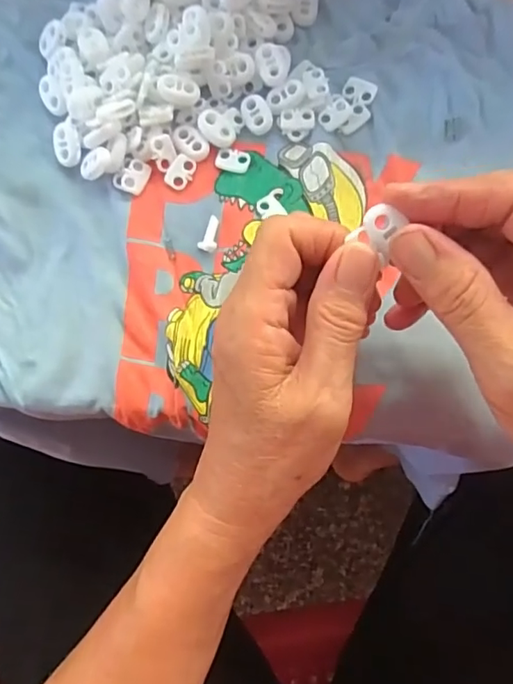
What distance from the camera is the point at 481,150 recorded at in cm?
29.1

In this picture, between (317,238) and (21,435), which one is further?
(21,435)

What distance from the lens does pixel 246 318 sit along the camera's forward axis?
0.662 ft

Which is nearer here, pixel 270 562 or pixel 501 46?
pixel 501 46

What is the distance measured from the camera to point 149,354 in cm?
27.6

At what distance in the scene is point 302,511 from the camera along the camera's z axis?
779 millimetres

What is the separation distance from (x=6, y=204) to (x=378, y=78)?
0.215 metres

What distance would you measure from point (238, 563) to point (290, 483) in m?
0.049

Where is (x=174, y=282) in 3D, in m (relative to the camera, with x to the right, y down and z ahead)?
(-0.043, -0.031, 0.281)

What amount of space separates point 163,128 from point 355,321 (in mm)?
166

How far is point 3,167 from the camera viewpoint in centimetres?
29.4

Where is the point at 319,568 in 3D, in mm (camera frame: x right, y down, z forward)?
(90, 323, 762)

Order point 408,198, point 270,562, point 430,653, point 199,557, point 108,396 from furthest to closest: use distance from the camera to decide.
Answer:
point 270,562, point 430,653, point 108,396, point 199,557, point 408,198

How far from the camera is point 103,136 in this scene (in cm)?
28.3

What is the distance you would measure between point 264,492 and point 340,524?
60.7 cm

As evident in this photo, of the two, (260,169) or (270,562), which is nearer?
(260,169)

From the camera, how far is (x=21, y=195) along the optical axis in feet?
0.947

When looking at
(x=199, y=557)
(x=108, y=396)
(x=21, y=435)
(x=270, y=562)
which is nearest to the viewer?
(x=199, y=557)

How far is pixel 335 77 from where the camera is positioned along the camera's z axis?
297 millimetres

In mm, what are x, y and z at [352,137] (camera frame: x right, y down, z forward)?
(53, -112, 294)

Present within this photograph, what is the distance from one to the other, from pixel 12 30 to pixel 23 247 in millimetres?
128

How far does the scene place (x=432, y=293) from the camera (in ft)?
0.639

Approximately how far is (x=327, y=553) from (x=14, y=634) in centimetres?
49.6
